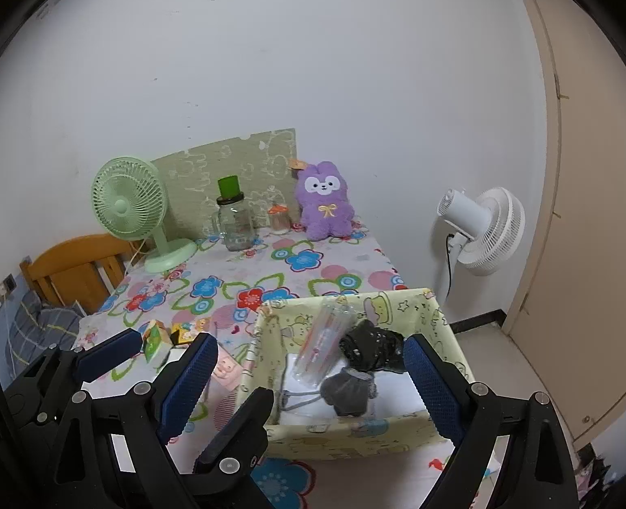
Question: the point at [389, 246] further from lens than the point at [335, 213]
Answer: yes

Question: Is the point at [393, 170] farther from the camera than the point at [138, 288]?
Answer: yes

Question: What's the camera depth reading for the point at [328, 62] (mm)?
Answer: 538

